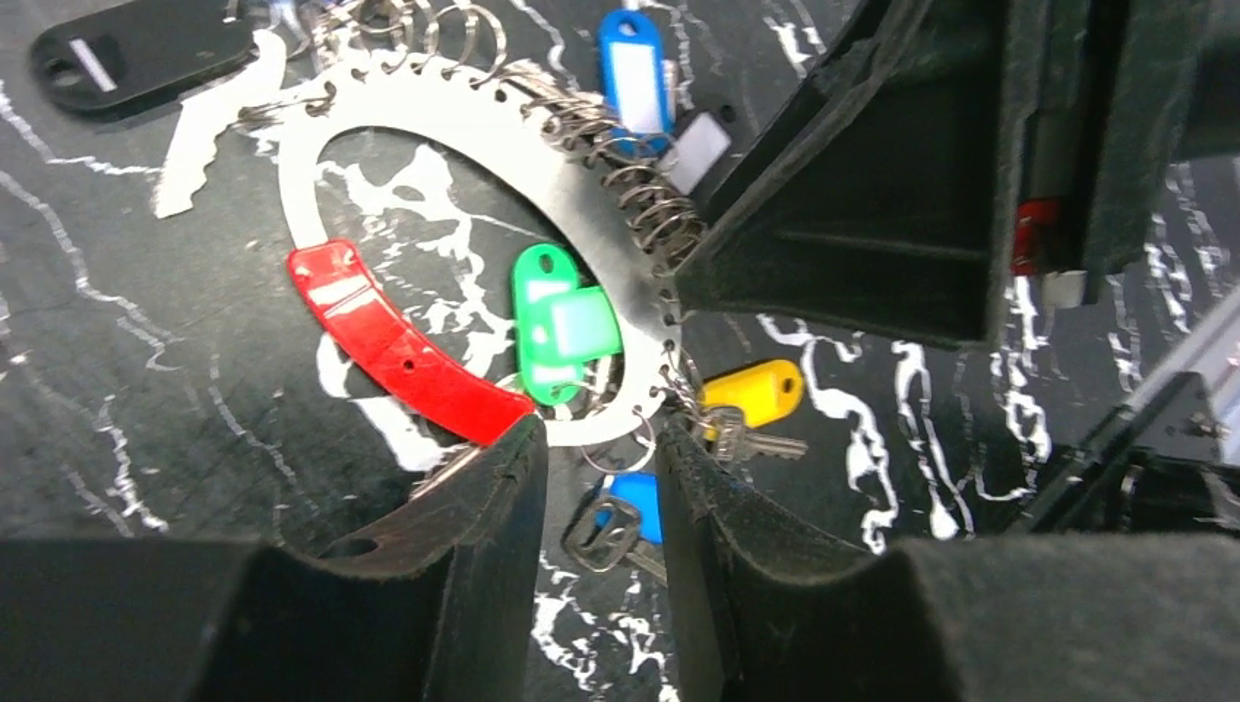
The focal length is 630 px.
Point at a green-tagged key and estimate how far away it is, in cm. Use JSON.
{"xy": [575, 335], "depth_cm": 19.2}
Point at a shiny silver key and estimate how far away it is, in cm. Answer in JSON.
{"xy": [208, 108], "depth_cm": 15.6}
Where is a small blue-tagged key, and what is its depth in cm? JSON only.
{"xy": [630, 47], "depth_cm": 20.4}
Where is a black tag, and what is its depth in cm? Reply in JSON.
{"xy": [117, 59], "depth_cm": 14.7}
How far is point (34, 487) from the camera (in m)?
0.142
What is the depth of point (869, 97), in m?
0.122
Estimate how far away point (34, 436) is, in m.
0.142
